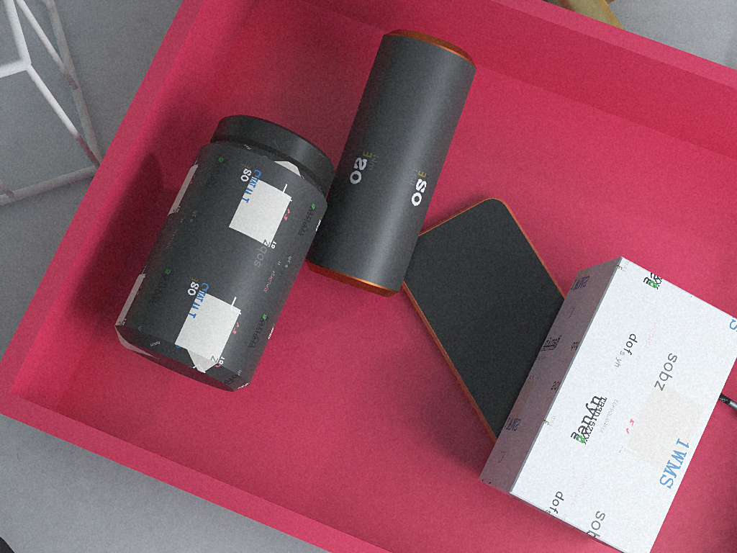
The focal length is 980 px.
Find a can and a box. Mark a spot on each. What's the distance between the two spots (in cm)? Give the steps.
Can: pixel (391, 161), depth: about 49.5 cm
Box: pixel (615, 405), depth: about 45.6 cm
Gap in the image plane: about 15.7 cm
Depth gap = 49.5 - 45.6 = 3.9 cm
Distance = sqrt(gap in the image plane^2 + depth gap^2) = sqrt(15.7^2 + 3.9^2) = 16.2 cm
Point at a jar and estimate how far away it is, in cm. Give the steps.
Position in the image: (228, 253)
Edge pixels: (165, 220), (295, 278)
Size in pixels = sqrt((295 - 165)^2 + (278 - 220)^2) = 142 px
Actual size: about 6.9 cm
Distance from the camera = focal length * actual size / size in pixels = 980 * 6.9 / 142 = 47.6 cm
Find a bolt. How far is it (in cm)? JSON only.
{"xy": [728, 401], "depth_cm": 52.7}
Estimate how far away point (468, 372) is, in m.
0.527
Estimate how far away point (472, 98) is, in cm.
57.8
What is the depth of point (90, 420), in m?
0.527
